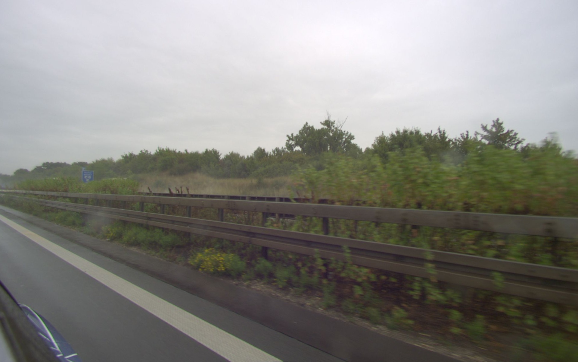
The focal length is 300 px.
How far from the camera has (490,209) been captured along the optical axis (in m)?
3.23

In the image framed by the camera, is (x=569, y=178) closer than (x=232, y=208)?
Yes

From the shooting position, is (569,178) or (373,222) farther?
(373,222)

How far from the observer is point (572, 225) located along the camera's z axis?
268 cm

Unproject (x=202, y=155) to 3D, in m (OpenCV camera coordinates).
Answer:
(-19.09, -5.56, 69.75)

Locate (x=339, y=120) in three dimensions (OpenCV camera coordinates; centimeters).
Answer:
(81, -84, 440)

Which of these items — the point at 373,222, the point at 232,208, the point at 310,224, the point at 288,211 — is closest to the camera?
the point at 373,222

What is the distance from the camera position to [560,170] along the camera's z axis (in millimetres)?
2782

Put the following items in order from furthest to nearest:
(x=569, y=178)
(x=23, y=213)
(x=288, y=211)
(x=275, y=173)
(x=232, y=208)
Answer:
1. (x=275, y=173)
2. (x=23, y=213)
3. (x=232, y=208)
4. (x=288, y=211)
5. (x=569, y=178)

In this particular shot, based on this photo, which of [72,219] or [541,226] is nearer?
[541,226]

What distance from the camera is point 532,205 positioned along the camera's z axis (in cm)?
294

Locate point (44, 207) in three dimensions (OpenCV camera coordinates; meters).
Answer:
(-12.84, 1.40, 16.04)

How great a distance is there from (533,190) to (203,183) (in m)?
54.9

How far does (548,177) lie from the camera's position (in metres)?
2.92

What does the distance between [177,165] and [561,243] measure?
7611 centimetres

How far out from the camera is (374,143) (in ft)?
124

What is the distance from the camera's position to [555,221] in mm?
2722

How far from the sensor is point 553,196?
9.62 feet

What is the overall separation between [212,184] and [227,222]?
1891 inches

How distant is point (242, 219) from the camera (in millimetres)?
9603

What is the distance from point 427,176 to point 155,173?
2763 inches

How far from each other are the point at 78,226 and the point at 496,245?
12.4m

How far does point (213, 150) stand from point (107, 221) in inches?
2505
